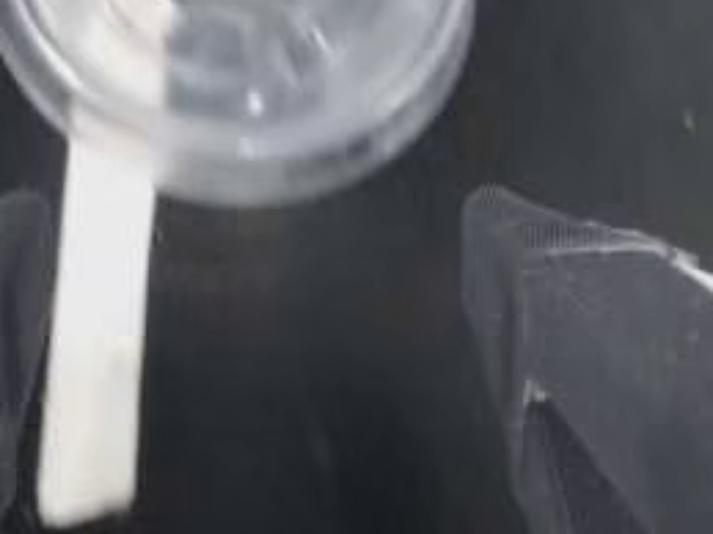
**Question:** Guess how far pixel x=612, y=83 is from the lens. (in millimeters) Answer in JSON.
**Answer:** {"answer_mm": 197}

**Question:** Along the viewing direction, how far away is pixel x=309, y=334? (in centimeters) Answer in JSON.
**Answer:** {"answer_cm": 18.3}

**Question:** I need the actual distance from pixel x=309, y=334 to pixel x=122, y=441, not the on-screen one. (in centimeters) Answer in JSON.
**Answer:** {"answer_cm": 2.2}

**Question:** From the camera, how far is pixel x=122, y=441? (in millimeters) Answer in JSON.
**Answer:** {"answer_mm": 176}

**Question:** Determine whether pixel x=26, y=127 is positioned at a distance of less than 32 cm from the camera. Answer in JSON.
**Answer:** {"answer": true}

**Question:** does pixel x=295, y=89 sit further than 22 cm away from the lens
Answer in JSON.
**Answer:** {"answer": false}

